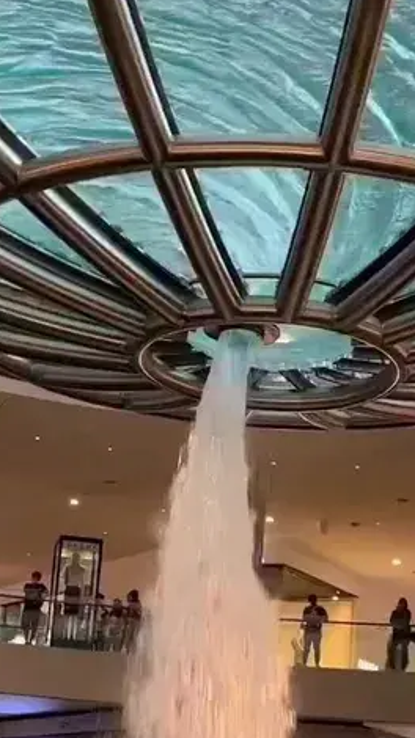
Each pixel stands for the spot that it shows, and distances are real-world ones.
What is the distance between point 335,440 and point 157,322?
12.9 metres

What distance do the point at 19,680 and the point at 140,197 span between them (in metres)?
15.6

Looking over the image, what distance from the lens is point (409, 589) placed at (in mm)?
37038

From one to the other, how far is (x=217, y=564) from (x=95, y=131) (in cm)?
694

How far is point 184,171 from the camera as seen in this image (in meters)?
7.85

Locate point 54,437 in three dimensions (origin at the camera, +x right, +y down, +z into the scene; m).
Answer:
(-2.74, 1.23, 23.88)

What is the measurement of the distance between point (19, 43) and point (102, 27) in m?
0.82

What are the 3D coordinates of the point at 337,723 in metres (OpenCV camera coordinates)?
(2.51, 6.85, 25.34)

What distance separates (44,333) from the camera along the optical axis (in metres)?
10.8

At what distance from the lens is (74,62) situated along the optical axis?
724 cm

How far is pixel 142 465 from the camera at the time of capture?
25.6 m

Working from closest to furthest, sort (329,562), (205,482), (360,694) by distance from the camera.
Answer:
(205,482), (360,694), (329,562)

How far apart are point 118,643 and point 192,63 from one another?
1727cm

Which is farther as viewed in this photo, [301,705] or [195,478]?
[301,705]

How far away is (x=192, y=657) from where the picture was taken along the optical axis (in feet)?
45.3

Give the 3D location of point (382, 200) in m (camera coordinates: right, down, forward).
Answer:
(1.13, -1.08, 8.68)

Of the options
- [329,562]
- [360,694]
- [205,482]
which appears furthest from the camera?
[329,562]

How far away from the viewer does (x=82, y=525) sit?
32411mm

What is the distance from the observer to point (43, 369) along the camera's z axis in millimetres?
12000

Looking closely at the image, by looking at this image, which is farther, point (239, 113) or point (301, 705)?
point (301, 705)

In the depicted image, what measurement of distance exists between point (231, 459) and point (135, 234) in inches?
151

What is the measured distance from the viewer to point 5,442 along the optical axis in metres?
24.5

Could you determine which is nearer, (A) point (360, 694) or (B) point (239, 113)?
(B) point (239, 113)
